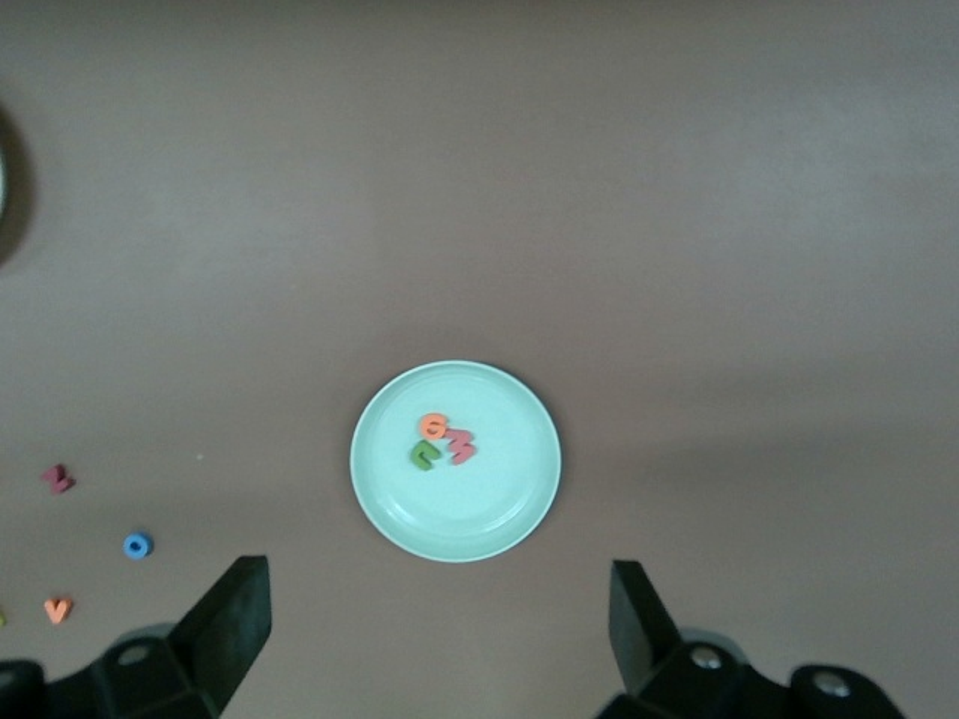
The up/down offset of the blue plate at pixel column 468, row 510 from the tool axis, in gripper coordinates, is 13.4 cm down.
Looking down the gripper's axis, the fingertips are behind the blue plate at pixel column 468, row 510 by 39.9 cm.
